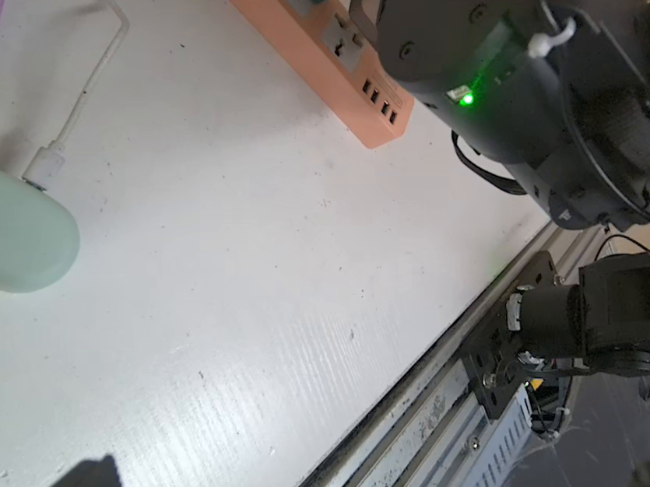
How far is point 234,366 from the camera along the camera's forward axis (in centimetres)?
31.0

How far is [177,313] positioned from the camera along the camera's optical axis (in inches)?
11.50

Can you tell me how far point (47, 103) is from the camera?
263 mm

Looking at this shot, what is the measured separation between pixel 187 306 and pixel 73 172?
87 millimetres

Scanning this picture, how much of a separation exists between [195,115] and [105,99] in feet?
0.165

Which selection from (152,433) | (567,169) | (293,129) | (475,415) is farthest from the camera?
(475,415)

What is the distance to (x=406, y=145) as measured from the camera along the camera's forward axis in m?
0.439

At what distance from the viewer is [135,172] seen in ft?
0.939

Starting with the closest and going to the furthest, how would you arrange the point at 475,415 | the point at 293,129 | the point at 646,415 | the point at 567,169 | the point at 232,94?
the point at 567,169 → the point at 232,94 → the point at 293,129 → the point at 475,415 → the point at 646,415

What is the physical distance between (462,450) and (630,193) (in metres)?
0.302

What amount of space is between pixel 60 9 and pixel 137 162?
3.21 inches

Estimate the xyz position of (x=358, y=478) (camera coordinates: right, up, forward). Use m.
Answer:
(0.024, -0.144, 0.358)

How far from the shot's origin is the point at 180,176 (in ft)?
0.994

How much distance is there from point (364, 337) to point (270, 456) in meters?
0.100

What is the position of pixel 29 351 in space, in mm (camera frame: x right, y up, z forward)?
(-129, -43, 247)

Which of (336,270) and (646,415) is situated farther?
(646,415)

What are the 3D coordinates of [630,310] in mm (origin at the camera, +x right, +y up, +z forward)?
(240, -48, 394)

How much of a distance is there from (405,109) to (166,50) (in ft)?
0.589

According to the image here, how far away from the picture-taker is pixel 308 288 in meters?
0.351

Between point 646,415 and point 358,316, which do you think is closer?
point 358,316

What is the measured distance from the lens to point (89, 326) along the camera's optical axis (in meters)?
0.264

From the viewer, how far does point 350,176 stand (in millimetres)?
391

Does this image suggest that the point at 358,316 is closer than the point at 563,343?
Yes
